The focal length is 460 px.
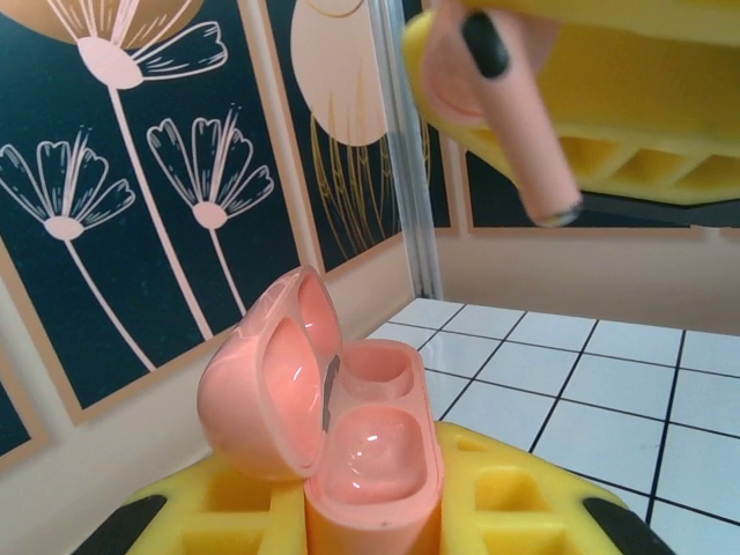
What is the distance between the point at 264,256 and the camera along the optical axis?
584mm

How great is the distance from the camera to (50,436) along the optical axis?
0.407 meters

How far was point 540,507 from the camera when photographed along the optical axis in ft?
0.207

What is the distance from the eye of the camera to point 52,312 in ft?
1.321

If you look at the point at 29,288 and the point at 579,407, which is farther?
the point at 579,407

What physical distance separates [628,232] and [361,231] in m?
0.389

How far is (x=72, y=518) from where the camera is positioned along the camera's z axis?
42.3cm

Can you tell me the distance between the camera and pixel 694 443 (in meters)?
0.402

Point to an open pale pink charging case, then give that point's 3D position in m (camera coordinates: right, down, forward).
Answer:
(352,444), at (-0.003, 0.026, 0.073)

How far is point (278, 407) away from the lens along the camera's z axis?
6.6 cm

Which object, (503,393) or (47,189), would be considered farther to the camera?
(503,393)

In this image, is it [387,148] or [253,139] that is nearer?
[253,139]

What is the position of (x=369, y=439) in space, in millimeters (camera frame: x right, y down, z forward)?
(0, 26, 74)

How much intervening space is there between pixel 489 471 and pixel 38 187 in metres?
0.452

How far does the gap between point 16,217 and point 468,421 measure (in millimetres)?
461

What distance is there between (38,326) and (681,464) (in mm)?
566

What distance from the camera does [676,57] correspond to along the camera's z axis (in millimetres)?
69

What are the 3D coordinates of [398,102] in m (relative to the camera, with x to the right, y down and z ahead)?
(0.051, -0.294, 0.755)
